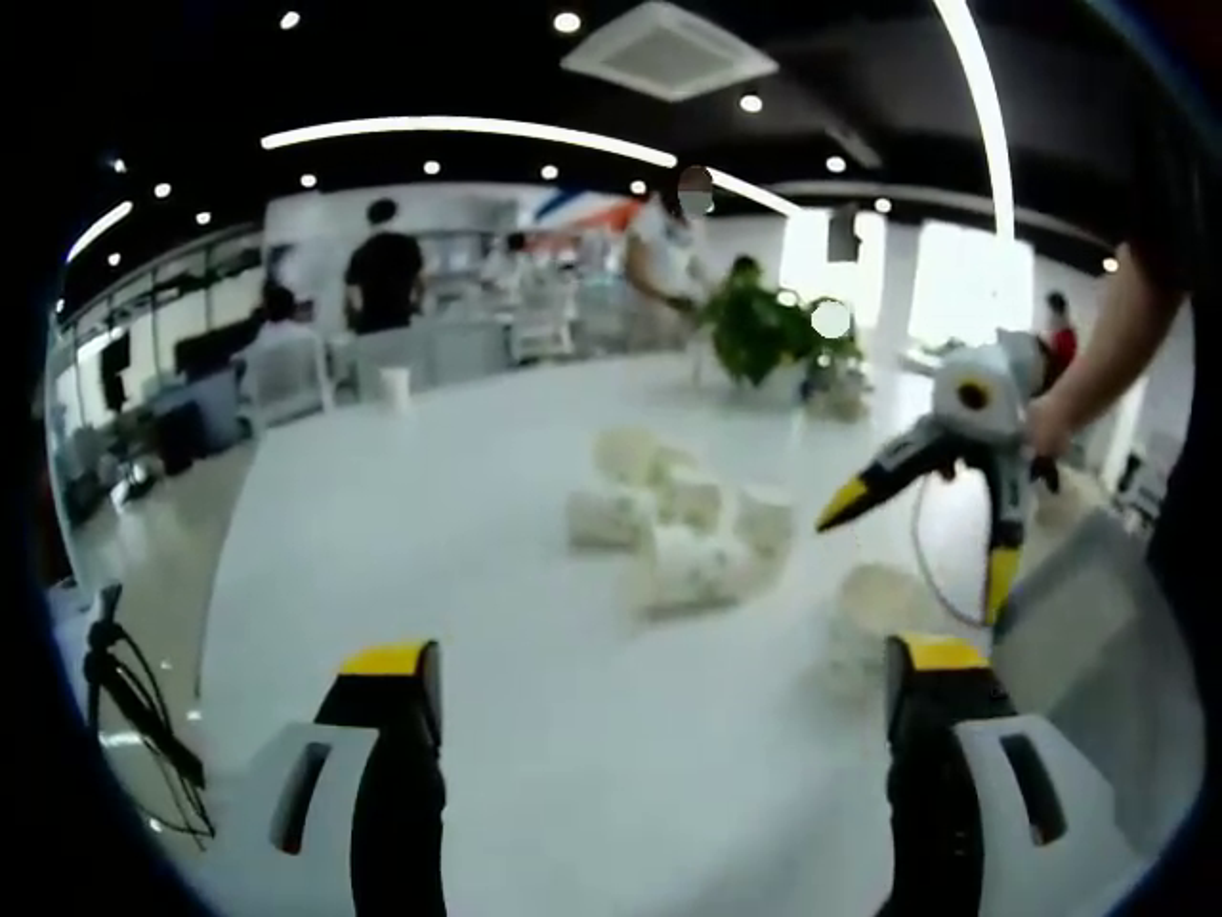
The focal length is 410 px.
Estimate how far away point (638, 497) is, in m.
0.398
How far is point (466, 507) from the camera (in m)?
0.458
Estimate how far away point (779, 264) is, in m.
4.881
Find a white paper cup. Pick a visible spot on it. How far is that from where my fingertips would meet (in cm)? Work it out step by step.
Where the fingertips would meet: pixel (644, 626), depth ≈ 12.4 cm
White paper cup: pixel (608, 516), depth ≈ 39.1 cm
Ahead = object depth - fingertip depth = 39.1 - 12.4 = 26.7 cm
Right of the fingertips ≈ -4.1 cm
Down from the fingertips ≈ -0.5 cm
Total distance = √(ahead² + right² + down²) = √(26.7² + (-4.1)² + (-0.5)²) = 27.0 cm
